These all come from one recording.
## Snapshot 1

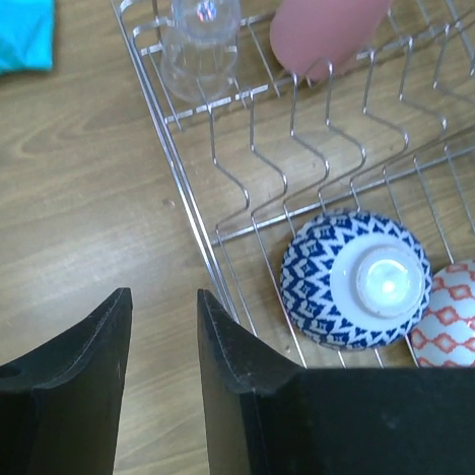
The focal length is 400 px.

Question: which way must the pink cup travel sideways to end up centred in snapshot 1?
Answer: left

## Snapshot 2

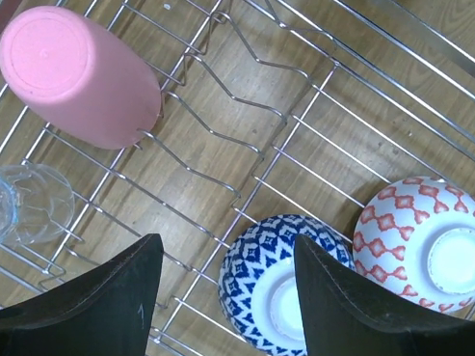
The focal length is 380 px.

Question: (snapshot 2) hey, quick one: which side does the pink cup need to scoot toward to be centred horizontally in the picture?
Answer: right

